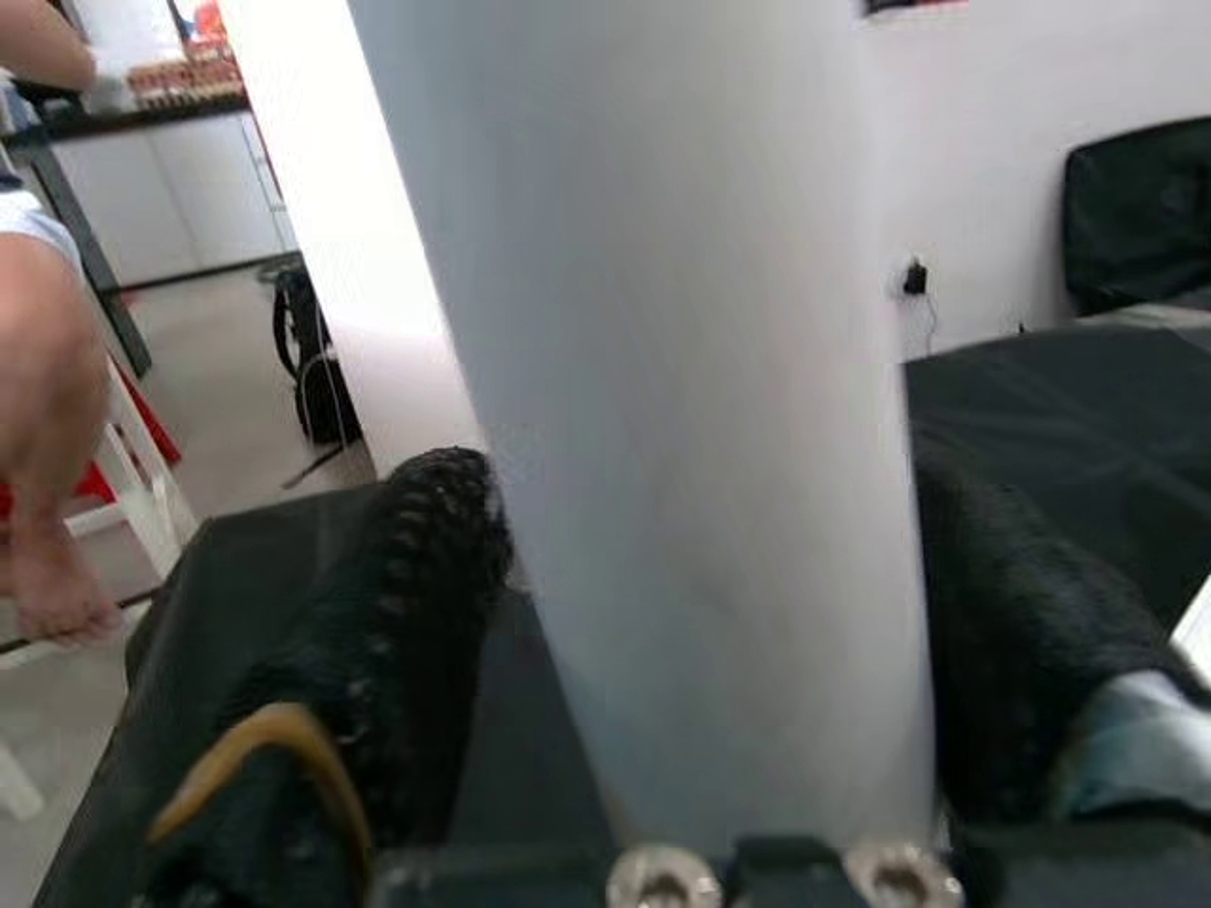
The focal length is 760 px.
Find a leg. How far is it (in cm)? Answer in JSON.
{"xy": [663, 379], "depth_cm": 5.5}
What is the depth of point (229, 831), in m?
0.060
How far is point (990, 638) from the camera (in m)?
0.060
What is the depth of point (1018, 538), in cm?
6.5
